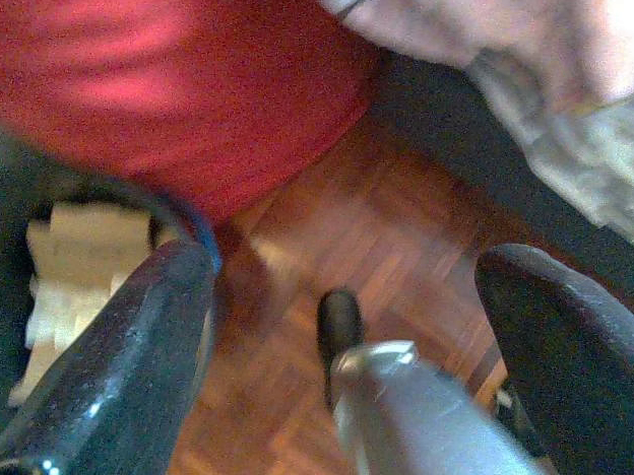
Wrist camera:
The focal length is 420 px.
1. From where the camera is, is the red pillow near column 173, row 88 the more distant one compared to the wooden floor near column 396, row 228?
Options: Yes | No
No
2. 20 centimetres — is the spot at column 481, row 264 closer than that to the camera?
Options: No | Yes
Yes
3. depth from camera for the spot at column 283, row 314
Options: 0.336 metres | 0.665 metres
0.665 metres
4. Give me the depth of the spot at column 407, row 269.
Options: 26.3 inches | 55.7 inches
26.3 inches
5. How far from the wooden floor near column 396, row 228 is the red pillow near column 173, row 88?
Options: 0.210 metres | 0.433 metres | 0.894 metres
0.433 metres
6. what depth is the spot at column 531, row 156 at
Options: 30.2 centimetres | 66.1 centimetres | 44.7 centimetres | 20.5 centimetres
44.7 centimetres
